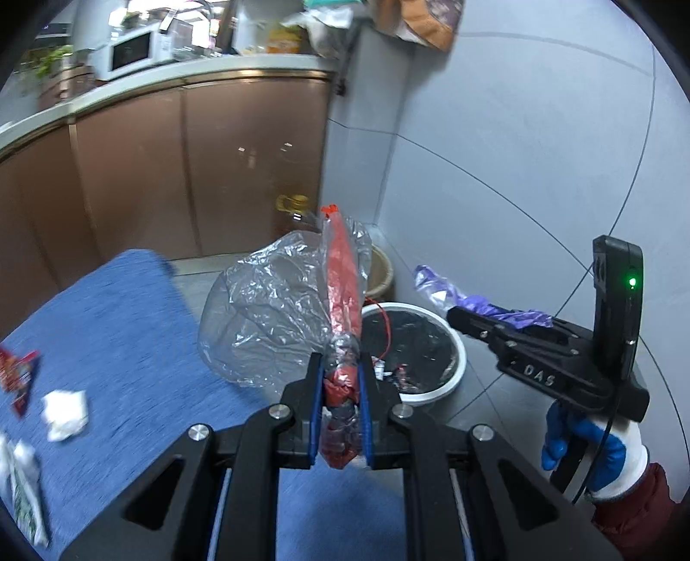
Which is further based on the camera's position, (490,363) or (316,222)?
(316,222)

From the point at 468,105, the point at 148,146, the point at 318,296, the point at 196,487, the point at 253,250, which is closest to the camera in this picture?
the point at 196,487

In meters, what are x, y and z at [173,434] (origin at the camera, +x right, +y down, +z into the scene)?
(-0.151, 0.129, 0.176)

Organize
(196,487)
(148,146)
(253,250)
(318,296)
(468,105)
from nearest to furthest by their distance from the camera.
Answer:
(196,487), (318,296), (468,105), (148,146), (253,250)

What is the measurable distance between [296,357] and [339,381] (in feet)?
0.104

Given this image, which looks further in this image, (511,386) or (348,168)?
(348,168)

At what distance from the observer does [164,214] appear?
0.759 m

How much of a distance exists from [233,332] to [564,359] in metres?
0.195

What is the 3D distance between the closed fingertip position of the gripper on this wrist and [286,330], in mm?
31

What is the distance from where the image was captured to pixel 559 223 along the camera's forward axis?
0.264m

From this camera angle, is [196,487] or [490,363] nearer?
[196,487]

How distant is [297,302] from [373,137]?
0.664 m

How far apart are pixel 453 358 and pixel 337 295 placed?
16.75 inches

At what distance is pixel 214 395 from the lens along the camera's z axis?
214 mm

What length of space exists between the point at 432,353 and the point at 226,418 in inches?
18.19

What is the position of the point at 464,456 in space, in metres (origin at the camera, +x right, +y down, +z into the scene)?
(0.036, 0.048, 0.060)

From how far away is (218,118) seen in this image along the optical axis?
61.2cm

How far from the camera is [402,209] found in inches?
26.84

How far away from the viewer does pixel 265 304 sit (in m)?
0.131

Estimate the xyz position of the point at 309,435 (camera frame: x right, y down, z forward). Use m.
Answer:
(-0.009, 0.042, 0.069)

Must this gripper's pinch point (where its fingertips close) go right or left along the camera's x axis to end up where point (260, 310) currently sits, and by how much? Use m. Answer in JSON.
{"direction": "left", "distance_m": 0.041}

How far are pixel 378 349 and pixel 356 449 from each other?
1.655 ft

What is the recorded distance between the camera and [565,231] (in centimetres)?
25.7

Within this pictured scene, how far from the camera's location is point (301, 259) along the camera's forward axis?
0.147 m

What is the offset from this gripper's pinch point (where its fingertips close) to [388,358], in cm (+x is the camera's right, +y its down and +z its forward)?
(11.5, 13.3, 49.6)

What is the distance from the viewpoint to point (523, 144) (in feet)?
0.946

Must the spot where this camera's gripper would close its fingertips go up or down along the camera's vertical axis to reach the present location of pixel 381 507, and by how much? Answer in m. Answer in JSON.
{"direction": "down", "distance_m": 0.143}
